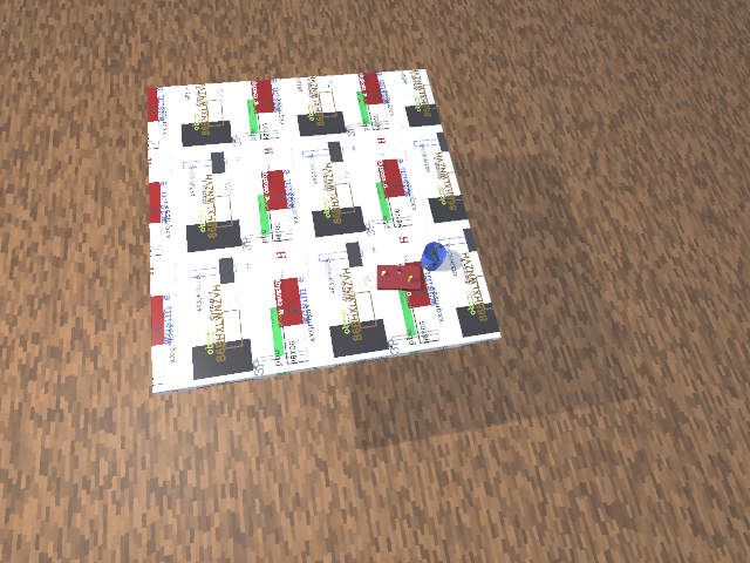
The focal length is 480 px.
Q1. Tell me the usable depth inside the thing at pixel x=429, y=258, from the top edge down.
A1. 0.043 meters

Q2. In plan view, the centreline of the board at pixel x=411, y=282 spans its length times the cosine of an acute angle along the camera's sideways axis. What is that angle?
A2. 1 degree

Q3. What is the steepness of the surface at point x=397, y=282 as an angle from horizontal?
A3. 2 degrees

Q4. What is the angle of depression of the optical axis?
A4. 68 degrees

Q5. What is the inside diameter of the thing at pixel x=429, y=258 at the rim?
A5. 0.045 meters

